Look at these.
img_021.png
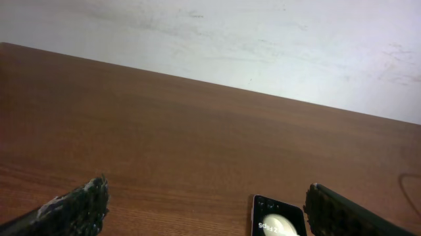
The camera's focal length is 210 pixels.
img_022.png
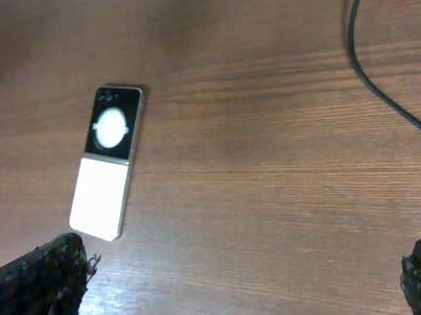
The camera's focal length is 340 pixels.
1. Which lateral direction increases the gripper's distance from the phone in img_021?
left
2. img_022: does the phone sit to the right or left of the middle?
left
